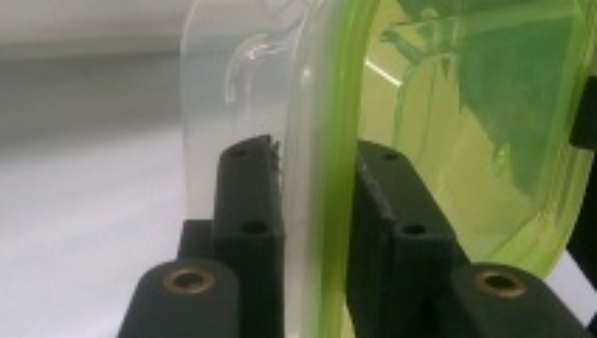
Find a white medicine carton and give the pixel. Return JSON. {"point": null}
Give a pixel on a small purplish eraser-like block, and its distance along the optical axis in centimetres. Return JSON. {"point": null, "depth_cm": null}
